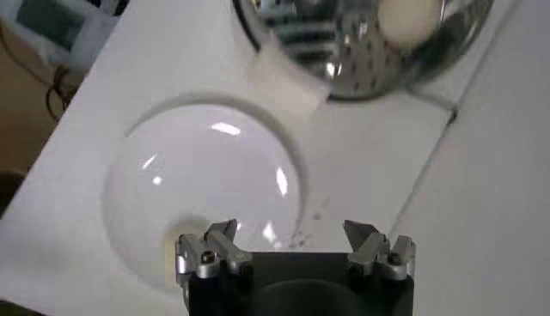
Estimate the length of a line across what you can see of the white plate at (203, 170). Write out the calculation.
Actual span ≈ 30.8 cm
Edges: (108, 230), (287, 154)
Span in the image = √((287 − 108)² + (230 − 154)²) = 194 px
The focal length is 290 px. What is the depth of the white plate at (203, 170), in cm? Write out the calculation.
Distance = focal length × actual span / span in the image = 290 × 30.8 / 194 = 46.0 cm
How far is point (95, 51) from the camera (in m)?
0.892
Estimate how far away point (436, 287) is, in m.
0.484
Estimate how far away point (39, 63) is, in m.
1.048
